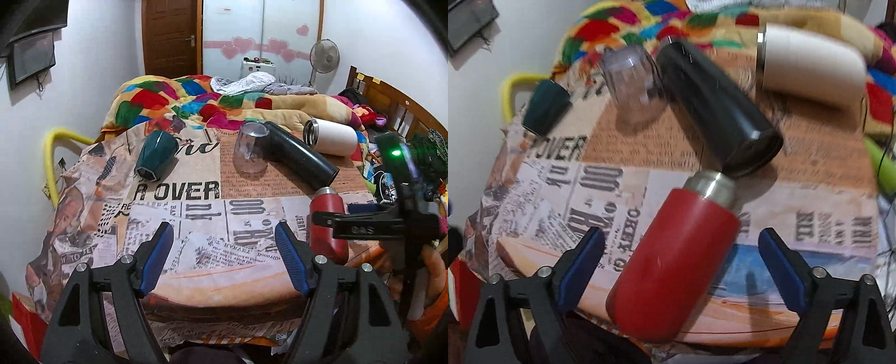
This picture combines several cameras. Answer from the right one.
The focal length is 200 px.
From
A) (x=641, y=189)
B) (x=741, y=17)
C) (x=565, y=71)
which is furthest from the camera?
(x=565, y=71)

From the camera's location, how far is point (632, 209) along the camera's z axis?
196 mm

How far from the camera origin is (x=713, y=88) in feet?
0.527

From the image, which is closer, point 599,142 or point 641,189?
point 641,189

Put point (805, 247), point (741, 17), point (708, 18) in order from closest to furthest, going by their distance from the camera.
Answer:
1. point (805, 247)
2. point (741, 17)
3. point (708, 18)

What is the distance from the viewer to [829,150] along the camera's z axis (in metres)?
0.166

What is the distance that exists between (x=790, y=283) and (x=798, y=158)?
0.148m

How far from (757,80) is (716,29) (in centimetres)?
45.4

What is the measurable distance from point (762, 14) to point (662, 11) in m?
0.454

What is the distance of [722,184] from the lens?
134 millimetres

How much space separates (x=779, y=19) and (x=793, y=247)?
0.625 meters

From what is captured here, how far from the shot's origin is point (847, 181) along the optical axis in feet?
0.487

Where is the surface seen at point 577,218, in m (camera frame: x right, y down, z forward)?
(-0.107, 0.042, 0.207)

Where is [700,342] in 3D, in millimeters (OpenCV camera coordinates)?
(23, 137, 130)

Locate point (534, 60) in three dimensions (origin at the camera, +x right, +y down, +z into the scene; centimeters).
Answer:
(-101.8, -87.3, 100.9)

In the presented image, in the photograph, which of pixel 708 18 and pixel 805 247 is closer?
pixel 805 247

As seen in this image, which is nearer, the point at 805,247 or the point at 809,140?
the point at 805,247

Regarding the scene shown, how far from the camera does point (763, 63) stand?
17.3 cm

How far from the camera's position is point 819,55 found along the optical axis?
5.32 inches

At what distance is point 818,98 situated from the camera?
17.6 centimetres

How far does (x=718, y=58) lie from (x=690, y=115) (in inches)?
11.52

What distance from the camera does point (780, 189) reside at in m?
0.167

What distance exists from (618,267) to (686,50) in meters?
0.241
